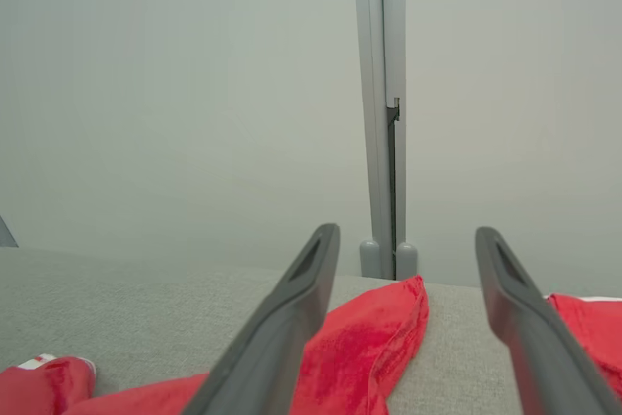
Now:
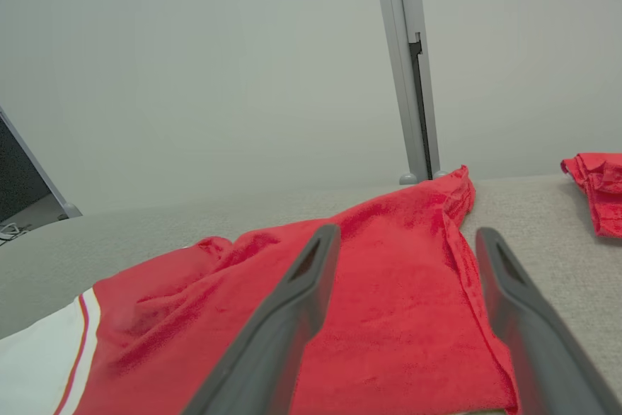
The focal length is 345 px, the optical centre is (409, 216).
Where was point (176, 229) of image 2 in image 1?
[55, 307]
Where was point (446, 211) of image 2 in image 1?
[376, 372]
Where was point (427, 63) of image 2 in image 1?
[403, 131]
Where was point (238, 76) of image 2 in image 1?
[193, 110]
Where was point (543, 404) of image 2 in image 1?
on the gripper
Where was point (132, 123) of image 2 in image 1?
[71, 140]
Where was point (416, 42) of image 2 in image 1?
[394, 107]
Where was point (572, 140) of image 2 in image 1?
[550, 233]
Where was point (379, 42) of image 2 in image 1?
[354, 100]
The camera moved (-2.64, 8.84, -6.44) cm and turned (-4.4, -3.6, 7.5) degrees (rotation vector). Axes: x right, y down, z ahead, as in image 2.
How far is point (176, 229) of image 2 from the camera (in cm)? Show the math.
In image 1: (55, 307)
Lens distortion: too large to triangulate
Estimated depth: about 40.8 cm
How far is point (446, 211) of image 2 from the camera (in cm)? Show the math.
In image 1: (376, 372)
Lens distortion: small
Corrected for the turn = (376, 372) rotated by (4.4, 3.6, -7.5) degrees = (417, 342)
Shift in y = 342 - 211 = 131 px
Pixels from centre = 342 - 216 = 126 px
Depth = (focal length * move down - pixels from centre * move ahead) / shift = (345 * 8.84 - 126 * (-6.44)) / 131 = (3049.8 - (-811.44)) / 131 = 3861.24 / 131 = 29.5 cm
